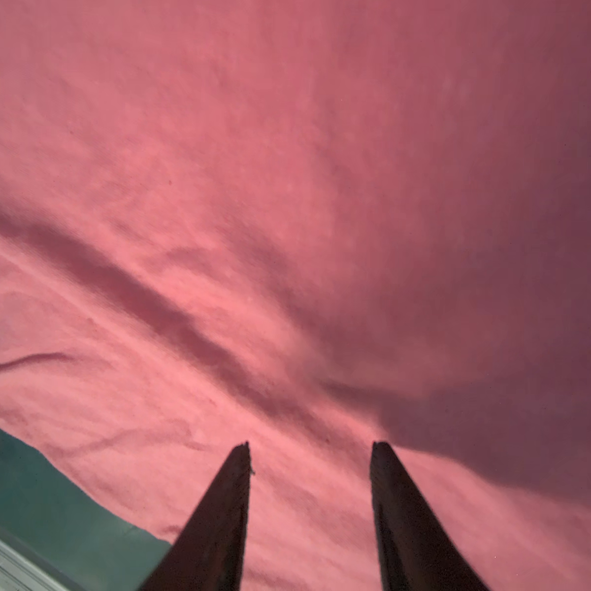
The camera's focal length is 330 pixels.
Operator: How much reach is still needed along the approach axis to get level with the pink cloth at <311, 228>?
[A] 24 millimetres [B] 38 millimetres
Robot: A
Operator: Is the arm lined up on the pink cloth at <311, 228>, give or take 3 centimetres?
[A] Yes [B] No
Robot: B
